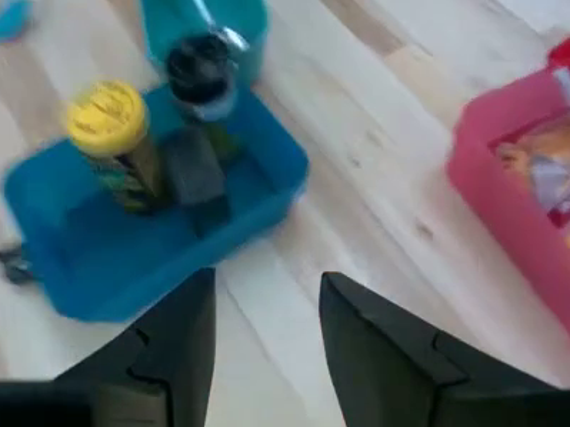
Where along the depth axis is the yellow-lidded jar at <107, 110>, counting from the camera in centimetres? roughly 27.9 cm
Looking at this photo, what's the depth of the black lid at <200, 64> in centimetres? roughly 29.4 cm
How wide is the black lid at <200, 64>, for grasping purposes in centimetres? roughly 4.0 cm
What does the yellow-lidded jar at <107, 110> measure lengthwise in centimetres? roughly 9.3 cm
